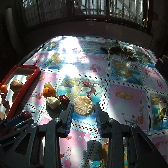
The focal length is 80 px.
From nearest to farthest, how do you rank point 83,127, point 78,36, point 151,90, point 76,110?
point 76,110
point 83,127
point 151,90
point 78,36

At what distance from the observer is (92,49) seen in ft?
1.250

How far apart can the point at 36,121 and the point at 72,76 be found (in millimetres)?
178

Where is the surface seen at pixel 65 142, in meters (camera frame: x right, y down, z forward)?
(-0.040, 0.124, 0.132)

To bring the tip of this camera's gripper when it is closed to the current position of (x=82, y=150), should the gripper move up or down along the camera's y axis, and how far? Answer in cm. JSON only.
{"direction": "down", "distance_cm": 9.7}

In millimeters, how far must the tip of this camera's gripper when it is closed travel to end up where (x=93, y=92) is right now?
91

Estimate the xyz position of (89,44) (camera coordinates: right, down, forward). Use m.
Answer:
(0.034, -0.222, 0.413)

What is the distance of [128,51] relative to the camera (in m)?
0.352

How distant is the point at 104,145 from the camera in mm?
126

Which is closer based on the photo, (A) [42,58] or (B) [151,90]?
(B) [151,90]

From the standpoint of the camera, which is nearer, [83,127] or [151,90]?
[83,127]

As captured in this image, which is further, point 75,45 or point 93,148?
point 75,45

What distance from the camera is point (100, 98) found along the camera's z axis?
200 mm

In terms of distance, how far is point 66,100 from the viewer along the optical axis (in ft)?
0.602

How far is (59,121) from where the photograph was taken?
7.5 cm

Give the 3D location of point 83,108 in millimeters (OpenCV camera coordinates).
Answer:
(-1, 35, 113)

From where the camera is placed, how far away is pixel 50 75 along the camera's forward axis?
266mm

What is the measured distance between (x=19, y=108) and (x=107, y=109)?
0.263 m

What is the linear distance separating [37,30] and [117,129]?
183.4 cm

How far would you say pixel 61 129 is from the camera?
6.9cm

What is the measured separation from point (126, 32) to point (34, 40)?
5.751 feet

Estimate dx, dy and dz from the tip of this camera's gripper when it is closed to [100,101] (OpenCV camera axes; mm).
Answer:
(43, 6, 66)

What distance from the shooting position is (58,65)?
11.94 inches

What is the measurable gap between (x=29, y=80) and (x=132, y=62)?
424mm

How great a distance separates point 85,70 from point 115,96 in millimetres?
132

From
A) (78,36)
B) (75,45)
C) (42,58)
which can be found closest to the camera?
(42,58)

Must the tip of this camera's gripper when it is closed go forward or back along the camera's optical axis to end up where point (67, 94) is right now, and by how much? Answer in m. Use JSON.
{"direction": "forward", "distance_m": 0.084}
